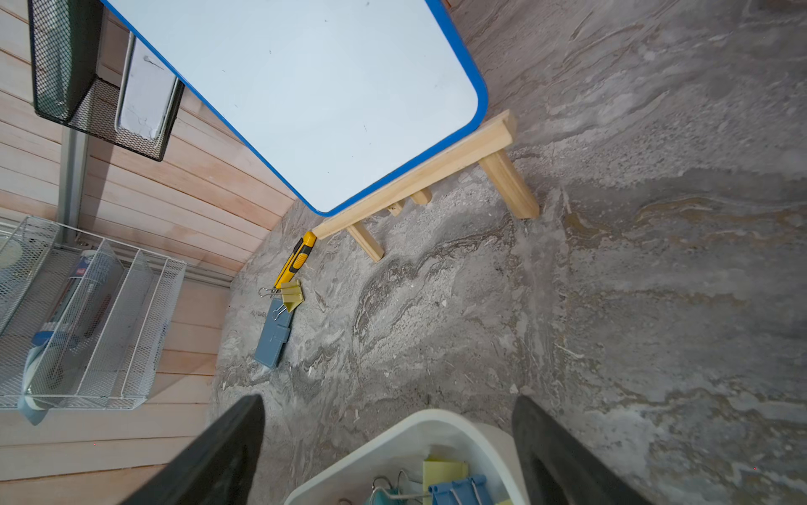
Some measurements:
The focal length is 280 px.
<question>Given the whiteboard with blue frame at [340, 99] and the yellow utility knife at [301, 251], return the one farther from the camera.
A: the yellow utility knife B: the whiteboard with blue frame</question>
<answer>A</answer>
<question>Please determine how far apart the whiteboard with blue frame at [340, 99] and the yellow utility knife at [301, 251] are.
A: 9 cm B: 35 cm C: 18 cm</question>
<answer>B</answer>
